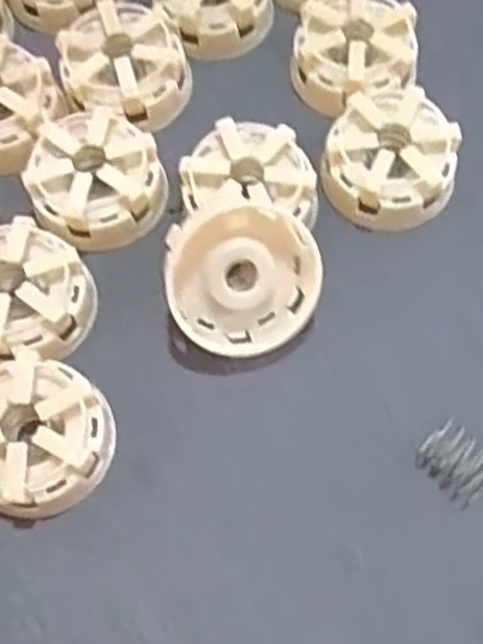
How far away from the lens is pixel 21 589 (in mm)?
341

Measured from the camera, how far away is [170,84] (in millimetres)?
423

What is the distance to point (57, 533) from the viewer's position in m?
0.352

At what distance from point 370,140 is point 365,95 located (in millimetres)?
30

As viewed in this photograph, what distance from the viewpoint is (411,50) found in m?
0.418

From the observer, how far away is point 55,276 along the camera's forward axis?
375 millimetres

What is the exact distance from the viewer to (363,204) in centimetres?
39.0

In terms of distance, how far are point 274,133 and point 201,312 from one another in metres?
0.097

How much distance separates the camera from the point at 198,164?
391 mm

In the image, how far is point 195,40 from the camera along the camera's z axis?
0.449 meters

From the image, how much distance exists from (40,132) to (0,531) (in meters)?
0.192

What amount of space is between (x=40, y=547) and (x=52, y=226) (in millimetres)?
150

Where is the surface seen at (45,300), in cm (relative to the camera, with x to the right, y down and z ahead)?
(-8.8, -0.9, 37.0)

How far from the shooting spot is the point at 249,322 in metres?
0.373

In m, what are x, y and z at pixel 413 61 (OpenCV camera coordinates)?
(0.089, -0.133, 0.416)

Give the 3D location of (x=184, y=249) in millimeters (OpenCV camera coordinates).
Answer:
(-24, -31, 353)

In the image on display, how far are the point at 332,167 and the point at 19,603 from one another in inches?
9.67

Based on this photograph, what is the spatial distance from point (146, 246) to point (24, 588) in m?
0.172
